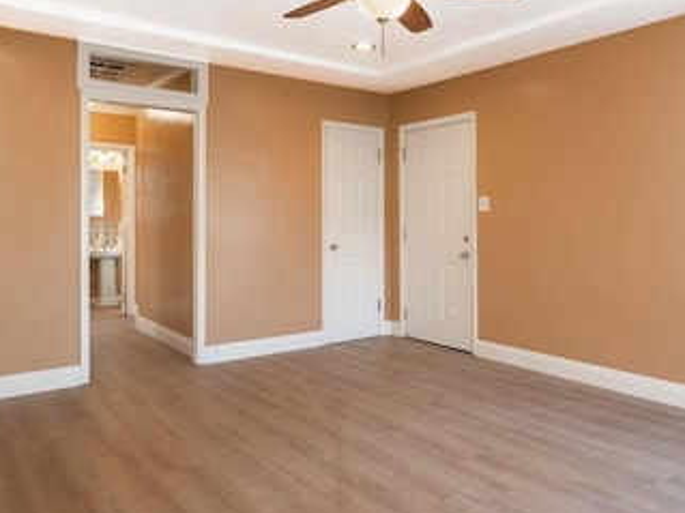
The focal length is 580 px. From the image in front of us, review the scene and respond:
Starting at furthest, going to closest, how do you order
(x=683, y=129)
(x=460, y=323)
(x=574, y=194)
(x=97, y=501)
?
(x=460, y=323)
(x=574, y=194)
(x=683, y=129)
(x=97, y=501)

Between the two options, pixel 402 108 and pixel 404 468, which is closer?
pixel 404 468

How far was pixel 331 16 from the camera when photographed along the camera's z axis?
4006 mm

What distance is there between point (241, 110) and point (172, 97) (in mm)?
606

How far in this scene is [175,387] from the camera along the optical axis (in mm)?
4650

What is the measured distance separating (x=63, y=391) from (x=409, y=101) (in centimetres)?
399

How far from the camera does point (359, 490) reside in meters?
2.81

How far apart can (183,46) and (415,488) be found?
3.73 meters

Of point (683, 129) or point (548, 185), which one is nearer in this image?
point (683, 129)

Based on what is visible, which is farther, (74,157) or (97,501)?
(74,157)

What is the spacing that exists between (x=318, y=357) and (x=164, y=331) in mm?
1845

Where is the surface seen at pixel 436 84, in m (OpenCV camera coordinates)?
(0.97, -1.72, 5.57)

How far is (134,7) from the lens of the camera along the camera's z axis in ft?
13.3

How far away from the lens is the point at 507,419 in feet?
11.8

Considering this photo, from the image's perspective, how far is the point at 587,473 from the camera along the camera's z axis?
9.17 ft

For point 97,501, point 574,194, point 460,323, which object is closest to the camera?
point 97,501

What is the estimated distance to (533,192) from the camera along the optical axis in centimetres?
461

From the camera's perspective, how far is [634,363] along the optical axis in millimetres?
3871

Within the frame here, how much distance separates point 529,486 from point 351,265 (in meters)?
3.58

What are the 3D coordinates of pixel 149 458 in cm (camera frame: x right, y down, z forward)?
(-100, 107, 335)

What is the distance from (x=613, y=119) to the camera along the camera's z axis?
3912 millimetres

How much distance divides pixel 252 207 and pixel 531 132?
2604 mm

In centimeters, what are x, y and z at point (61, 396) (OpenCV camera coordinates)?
(-197, 99, 456)
